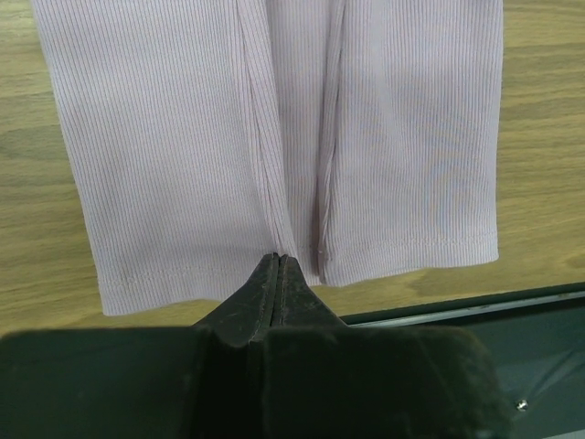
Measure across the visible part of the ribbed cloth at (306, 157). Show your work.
Physical size ≈ 19.9 cm
Opposite edges: (69, 157), (494, 157)
Size in the image = 494 − 69 = 425 px
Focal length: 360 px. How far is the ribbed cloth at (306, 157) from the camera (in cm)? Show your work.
Distance = focal length × physical size ÷ size in the image = 360 × 19.9 ÷ 425 = 16.9 cm
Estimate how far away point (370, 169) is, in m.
0.17
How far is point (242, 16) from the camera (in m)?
0.14
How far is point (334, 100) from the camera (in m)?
0.16
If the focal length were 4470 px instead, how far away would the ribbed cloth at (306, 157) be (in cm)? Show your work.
Distance = focal length × physical size ÷ size in the image = 4470 × 19.9 ÷ 425 = 209.3 cm
